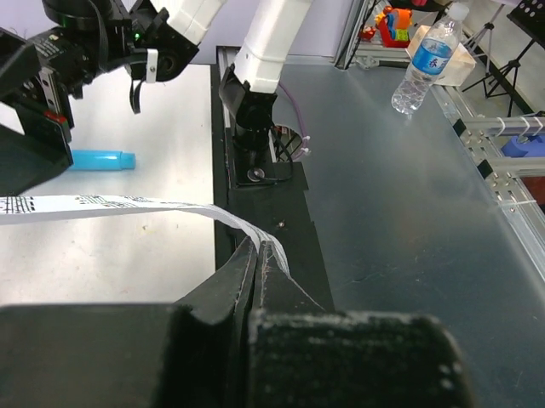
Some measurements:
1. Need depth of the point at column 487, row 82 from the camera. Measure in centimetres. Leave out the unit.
244.8
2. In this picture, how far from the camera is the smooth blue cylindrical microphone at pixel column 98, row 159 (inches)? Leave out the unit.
21.4
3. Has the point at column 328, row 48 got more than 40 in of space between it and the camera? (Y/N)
N.
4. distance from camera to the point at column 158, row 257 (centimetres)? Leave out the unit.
49.3
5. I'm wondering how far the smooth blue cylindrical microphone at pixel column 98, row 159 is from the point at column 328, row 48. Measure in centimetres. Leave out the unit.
58.5
